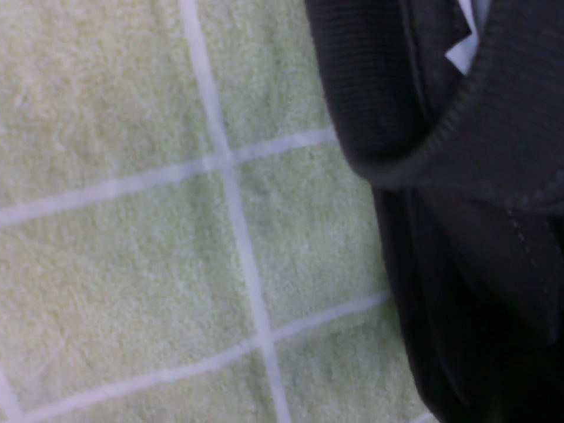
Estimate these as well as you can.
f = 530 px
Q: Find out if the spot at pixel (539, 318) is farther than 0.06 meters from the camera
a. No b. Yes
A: b.
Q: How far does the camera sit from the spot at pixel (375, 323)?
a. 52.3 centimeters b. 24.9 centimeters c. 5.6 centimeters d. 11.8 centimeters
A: d.
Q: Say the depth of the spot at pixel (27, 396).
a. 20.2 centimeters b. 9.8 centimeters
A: b.
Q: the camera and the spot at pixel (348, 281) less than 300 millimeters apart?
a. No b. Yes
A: b.
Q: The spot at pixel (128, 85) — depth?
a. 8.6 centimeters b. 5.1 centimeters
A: a.
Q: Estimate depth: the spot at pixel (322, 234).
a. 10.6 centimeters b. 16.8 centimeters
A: a.
